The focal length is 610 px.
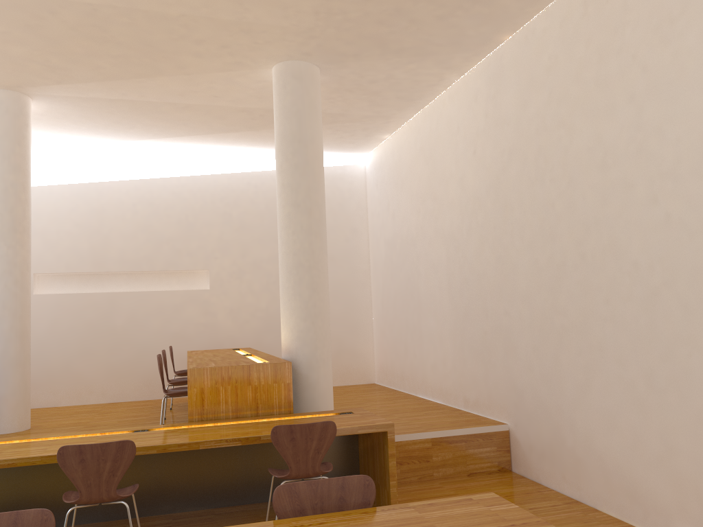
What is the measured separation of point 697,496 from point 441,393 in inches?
129

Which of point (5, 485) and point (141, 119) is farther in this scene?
point (141, 119)

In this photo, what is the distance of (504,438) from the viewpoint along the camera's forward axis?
16.2 ft

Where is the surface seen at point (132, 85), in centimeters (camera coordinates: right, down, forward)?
(-209, -170, 581)

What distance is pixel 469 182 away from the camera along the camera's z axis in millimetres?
5581

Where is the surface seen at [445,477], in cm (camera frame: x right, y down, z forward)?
(74, 169, 479)

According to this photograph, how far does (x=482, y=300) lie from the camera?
538 cm

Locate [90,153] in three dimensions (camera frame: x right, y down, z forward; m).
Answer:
(-3.40, -1.44, 7.94)

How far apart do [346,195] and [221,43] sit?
3.91 metres

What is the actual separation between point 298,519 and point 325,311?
10.2 ft

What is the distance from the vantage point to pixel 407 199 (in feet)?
23.5

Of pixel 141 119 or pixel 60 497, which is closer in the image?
pixel 60 497

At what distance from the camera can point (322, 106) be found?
21.4ft

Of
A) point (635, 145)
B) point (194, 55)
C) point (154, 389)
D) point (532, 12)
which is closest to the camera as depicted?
point (635, 145)

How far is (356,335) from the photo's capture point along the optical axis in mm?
8496

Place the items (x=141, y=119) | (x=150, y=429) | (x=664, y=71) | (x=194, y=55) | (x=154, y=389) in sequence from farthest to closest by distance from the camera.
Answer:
1. (x=154, y=389)
2. (x=141, y=119)
3. (x=194, y=55)
4. (x=150, y=429)
5. (x=664, y=71)

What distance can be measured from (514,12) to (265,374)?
322 centimetres

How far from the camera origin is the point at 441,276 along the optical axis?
20.5 feet

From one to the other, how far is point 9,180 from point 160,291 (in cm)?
249

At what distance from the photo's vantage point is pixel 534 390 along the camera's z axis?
4.61 meters

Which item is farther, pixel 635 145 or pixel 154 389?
pixel 154 389

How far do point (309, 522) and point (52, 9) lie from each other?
164 inches

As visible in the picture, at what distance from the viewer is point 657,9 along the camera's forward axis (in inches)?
132
